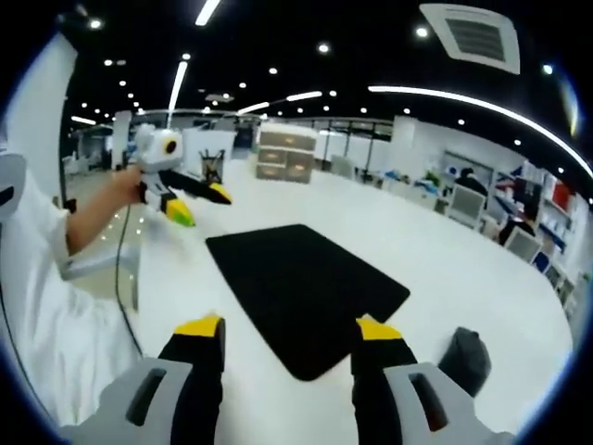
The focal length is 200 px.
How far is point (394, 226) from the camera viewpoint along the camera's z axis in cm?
48.6

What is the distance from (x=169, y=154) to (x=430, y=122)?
5.765 meters

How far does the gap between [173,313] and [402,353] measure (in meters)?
0.191

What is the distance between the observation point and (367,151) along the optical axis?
5.224 metres

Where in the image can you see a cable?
(117, 276)

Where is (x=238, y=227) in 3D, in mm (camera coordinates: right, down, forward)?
(-99, -4, 355)

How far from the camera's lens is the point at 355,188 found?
950mm

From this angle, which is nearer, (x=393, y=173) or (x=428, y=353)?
(x=428, y=353)

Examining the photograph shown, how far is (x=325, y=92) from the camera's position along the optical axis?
13.623ft

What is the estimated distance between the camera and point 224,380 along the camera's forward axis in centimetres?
10.9

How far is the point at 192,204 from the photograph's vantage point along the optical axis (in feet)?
1.444

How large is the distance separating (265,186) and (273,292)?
52.6 centimetres

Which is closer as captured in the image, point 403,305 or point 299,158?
point 403,305

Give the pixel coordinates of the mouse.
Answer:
(463, 358)

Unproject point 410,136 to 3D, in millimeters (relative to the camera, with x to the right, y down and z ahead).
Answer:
(3176, -2506, 4171)

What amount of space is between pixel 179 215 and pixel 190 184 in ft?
0.302

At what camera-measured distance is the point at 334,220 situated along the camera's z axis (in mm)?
462

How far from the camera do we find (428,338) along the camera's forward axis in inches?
6.11

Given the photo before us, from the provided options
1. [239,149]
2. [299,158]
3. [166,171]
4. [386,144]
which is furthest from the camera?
[239,149]
